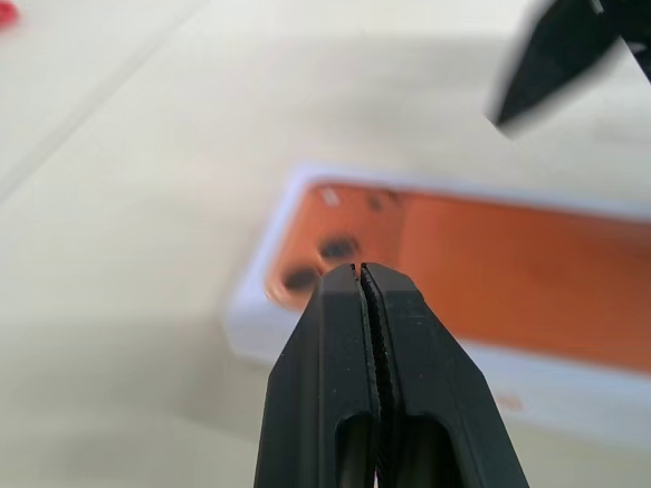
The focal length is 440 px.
From the lens, point [352, 300] is about 8 cm away.
The Euclidean distance from point [352, 300] to point [641, 30] measures 15 cm.
The real-world distance between point [409, 342] and point [400, 212] is approximately 11 cm.
The camera sees point [409, 342] at a depth of 7 cm.
In the depth comparison of point [641, 30] and point [428, 398], the closer one is point [428, 398].
